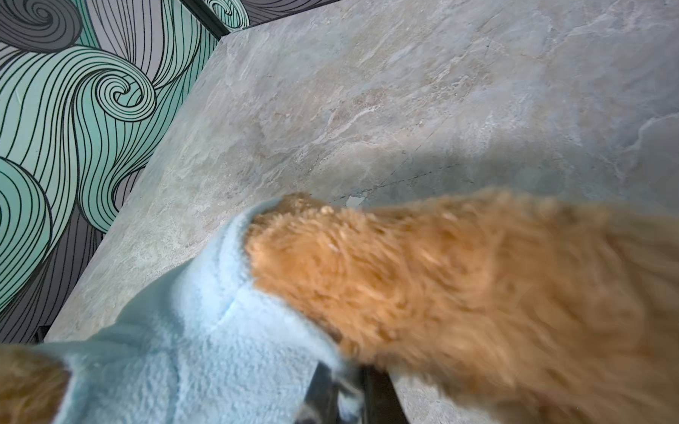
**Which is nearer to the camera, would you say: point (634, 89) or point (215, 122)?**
Point (634, 89)

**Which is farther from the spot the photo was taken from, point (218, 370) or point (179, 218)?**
Point (179, 218)

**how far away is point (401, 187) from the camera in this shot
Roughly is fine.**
About 24 cm

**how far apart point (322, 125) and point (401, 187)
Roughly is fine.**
About 15 cm

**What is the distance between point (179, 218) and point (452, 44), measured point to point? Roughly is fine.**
About 45 cm

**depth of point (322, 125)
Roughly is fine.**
About 33 cm

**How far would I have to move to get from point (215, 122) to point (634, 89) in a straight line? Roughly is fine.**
About 55 cm

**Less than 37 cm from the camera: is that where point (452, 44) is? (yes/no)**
Yes

